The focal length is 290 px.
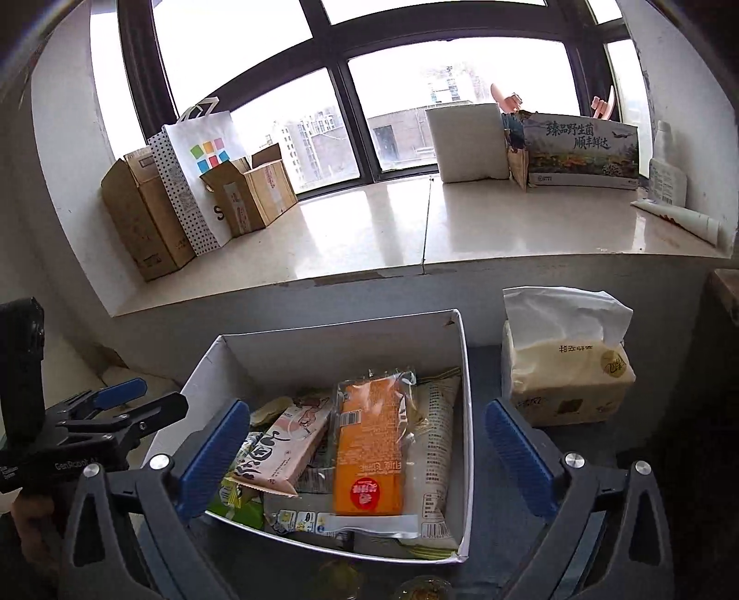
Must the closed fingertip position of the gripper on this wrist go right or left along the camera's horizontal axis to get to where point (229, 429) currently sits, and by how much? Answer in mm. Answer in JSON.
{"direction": "left", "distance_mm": 51}

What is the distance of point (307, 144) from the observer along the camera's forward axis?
0.76 metres

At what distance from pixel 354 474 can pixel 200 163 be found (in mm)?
817

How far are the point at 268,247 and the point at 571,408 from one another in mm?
556

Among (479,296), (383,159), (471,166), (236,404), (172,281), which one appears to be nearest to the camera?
(236,404)

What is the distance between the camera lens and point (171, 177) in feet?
1.84

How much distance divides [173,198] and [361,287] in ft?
2.14

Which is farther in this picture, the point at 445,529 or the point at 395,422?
the point at 395,422

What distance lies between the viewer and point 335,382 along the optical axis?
0.33 metres

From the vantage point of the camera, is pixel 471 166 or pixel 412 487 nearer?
pixel 412 487

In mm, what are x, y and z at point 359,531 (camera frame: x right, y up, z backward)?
(-4, -173, -184)

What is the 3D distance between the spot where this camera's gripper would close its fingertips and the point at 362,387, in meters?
0.13

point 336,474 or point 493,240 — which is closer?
point 336,474

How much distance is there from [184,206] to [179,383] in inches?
20.34

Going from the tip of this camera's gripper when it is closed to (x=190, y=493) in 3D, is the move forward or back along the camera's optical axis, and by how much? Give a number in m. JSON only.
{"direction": "back", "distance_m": 0.070}

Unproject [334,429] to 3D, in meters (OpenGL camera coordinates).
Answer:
(-0.028, -0.103, -0.252)

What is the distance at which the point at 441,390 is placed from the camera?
0.882 ft

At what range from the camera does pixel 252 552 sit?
20.9cm

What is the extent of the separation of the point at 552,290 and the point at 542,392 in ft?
0.29

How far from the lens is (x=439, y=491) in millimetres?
193

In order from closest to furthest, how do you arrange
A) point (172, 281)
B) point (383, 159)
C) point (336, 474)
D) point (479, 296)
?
point (336, 474)
point (479, 296)
point (172, 281)
point (383, 159)

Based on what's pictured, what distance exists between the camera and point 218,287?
449 millimetres

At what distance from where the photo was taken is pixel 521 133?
40.0cm

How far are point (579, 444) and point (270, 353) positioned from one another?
365 mm

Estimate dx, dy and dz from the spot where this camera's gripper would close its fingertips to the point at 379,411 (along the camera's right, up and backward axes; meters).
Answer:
(0.013, -0.044, -0.108)

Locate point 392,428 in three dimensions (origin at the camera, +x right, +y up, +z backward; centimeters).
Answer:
(2.4, -9.2, -22.8)

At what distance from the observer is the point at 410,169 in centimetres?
73.9
